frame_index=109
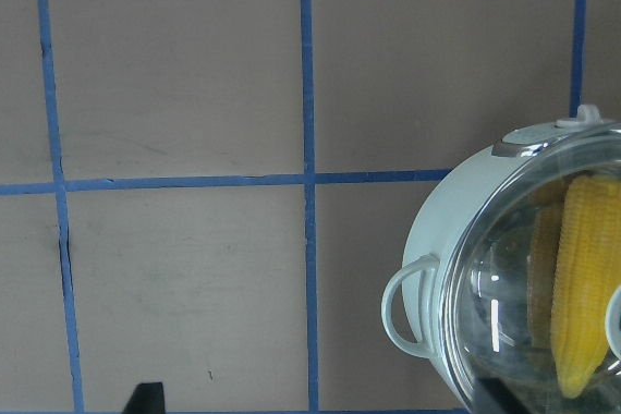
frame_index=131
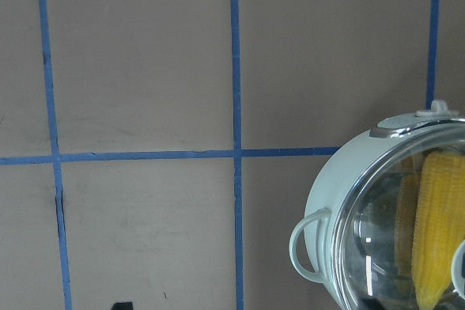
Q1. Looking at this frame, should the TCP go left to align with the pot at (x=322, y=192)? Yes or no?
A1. No

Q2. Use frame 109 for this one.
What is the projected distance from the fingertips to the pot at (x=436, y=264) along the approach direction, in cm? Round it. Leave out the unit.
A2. 19

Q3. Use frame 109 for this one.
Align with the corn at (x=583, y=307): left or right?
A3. right

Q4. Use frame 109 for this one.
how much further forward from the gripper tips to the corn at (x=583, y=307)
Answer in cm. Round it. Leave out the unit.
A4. 22

